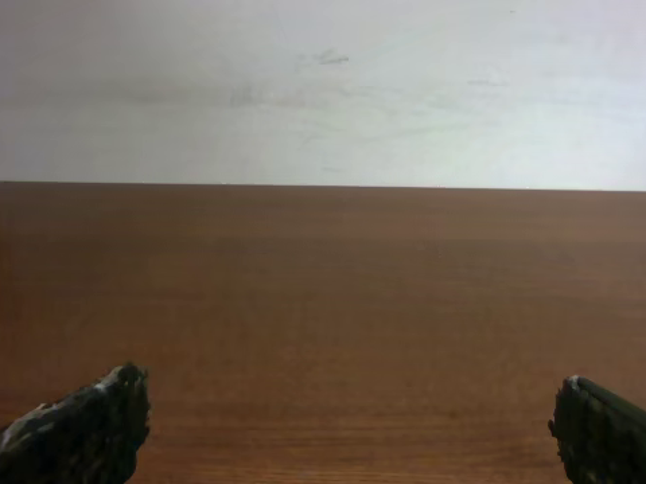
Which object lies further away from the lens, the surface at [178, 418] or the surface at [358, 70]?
The surface at [358, 70]
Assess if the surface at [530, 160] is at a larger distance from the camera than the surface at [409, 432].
Yes
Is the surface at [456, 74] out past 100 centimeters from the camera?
No
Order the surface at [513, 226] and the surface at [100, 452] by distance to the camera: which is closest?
The surface at [100, 452]
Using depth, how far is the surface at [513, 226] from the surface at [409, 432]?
Approximately 32.3 centimeters
